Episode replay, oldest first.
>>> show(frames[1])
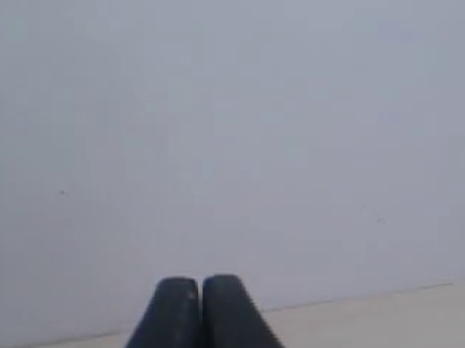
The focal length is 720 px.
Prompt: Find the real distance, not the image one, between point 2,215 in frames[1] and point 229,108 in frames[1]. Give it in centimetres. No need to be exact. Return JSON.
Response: {"value_cm": 25}

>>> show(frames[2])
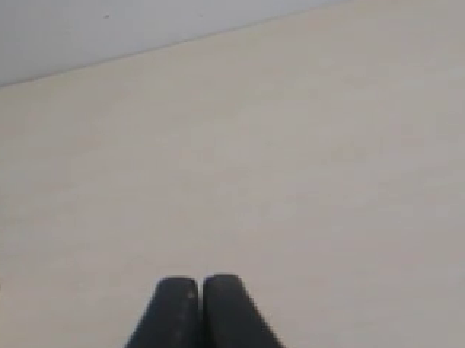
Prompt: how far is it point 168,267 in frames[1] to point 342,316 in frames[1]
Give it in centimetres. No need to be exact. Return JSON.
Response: {"value_cm": 18}

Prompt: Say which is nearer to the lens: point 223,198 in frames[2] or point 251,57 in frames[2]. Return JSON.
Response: {"value": "point 223,198 in frames[2]"}

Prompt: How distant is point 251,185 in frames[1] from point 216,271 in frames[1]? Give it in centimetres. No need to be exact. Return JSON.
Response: {"value_cm": 10}

